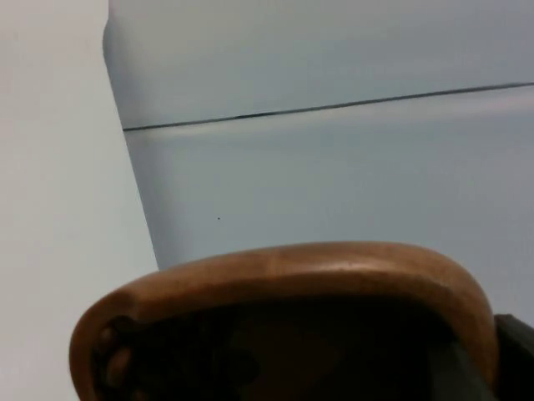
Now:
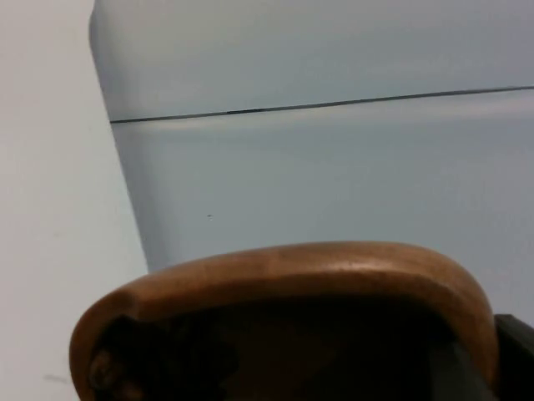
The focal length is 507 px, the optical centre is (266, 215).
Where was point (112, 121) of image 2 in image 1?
[125, 128]
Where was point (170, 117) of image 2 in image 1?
[181, 122]
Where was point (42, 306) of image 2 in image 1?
[60, 305]
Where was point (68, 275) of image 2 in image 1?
[84, 275]
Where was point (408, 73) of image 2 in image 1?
[411, 73]
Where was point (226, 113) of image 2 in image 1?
[235, 117]
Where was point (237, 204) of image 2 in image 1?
[247, 205]
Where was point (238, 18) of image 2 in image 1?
[244, 25]
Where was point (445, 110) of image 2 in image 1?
[448, 109]
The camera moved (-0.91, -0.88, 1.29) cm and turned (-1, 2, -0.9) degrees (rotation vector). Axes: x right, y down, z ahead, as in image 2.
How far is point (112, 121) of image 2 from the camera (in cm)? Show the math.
In image 1: (125, 128)
Lens distortion: small
Corrected for the turn = (125, 128) rotated by (1, -2, 0.9) degrees = (107, 116)
Shift in x = 107 - 112 = -5 px, too small to triangulate
Estimated depth: about 56.8 cm
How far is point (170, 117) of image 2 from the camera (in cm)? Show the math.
In image 1: (181, 122)
Lens distortion: small
Corrected for the turn = (181, 122) rotated by (1, -2, 0.9) degrees = (164, 111)
Shift in x = 164 - 170 = -6 px, too small to triangulate
Estimated depth: about 54.3 cm
